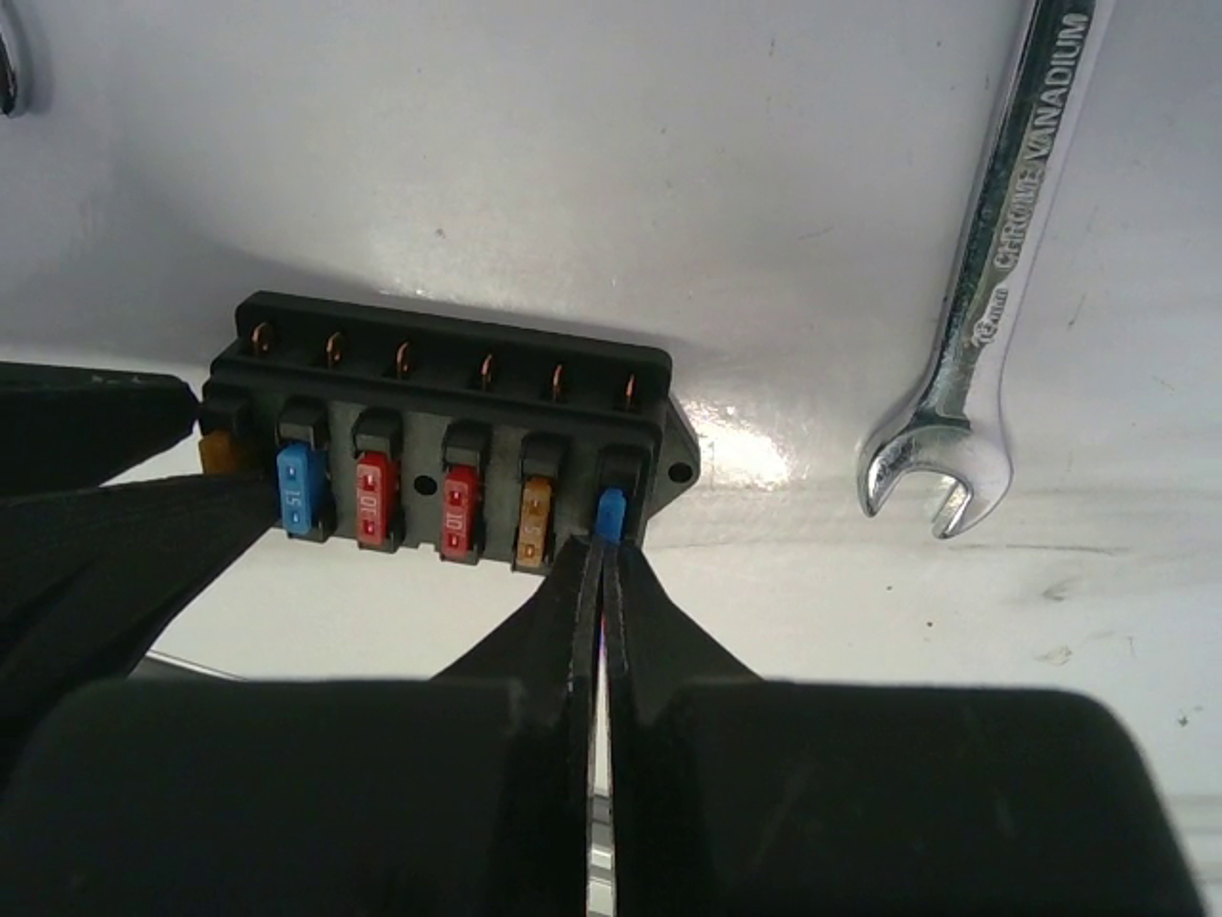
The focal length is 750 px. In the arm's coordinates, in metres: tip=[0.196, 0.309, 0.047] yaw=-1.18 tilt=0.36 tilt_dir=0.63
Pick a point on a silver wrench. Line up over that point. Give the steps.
Silver wrench: pixel (948, 430)
Going straight down, the gripper lands at: (593, 529)
Offset right in the picture: about 0.077 m
Offset up in the picture: about 0.013 m
Picture right, in the arm's axes = (cos(yaw), sin(yaw)) = (cos(-1.18), sin(-1.18)) = (0.381, -0.925)
Picture up, in the arm's axes = (-sin(yaw), cos(yaw)) = (0.925, 0.381)
Move = offset right * picture right + offset up * picture up = 0.077 * (0.381, -0.925) + 0.013 * (0.925, 0.381) = (0.041, -0.066) m
Goal = tip + move = (0.196, 0.309) + (0.041, -0.066) = (0.237, 0.243) m
Length of the move = sqrt(0.041^2 + (-0.066)^2) = 0.078 m
Lined up to begin with (within 0.02 m)? 0.078 >= 0.02, so no
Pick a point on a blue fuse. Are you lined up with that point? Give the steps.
Blue fuse: pixel (298, 463)
Going straight down, the gripper lands at: (593, 529)
Offset right in the picture: about -0.058 m
Offset up in the picture: about 0.017 m
Picture right, in the arm's axes = (cos(yaw), sin(yaw)) = (cos(-1.18), sin(-1.18)) = (0.381, -0.925)
Picture up, in the arm's axes = (-sin(yaw), cos(yaw)) = (0.925, 0.381)
Move = offset right * picture right + offset up * picture up = -0.058 * (0.381, -0.925) + 0.017 * (0.925, 0.381) = (-0.006, 0.060) m
Goal = tip + move = (0.196, 0.309) + (-0.006, 0.060) = (0.190, 0.369) m
Length of the move = sqrt((-0.006)^2 + 0.060^2) = 0.060 m
Lined up (within 0.02 m)? 0.060 >= 0.02, so no
